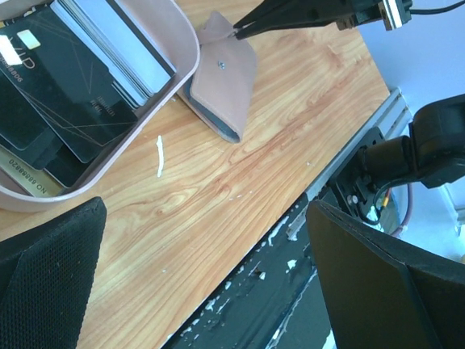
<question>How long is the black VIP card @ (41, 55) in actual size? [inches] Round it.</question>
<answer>3</answer>
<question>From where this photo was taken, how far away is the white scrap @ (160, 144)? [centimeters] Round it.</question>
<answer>28</answer>
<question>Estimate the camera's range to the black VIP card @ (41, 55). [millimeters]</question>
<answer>200</answer>
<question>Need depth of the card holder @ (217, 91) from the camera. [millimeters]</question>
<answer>302</answer>
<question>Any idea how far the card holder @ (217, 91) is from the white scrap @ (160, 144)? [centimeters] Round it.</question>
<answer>7</answer>
